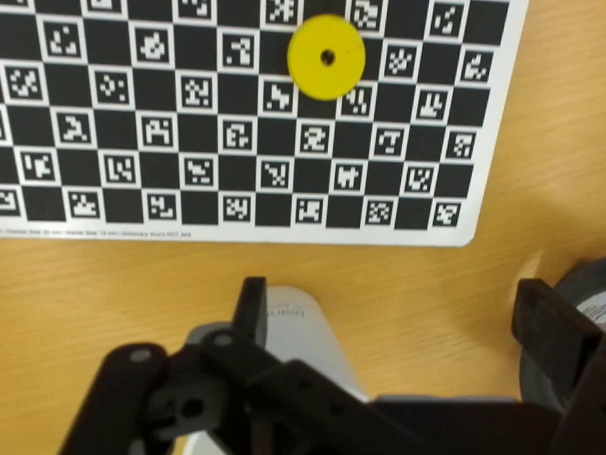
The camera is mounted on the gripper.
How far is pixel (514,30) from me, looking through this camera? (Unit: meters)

Estimated at 0.23 meters.

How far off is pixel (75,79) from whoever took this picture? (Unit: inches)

9 inches from the camera.

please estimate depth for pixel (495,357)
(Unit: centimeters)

Its depth is about 31 centimeters.

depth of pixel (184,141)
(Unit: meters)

The depth is 0.24 meters.

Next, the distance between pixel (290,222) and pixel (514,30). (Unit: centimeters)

Looks like 15 centimeters.

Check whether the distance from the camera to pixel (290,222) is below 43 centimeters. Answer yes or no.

Yes.

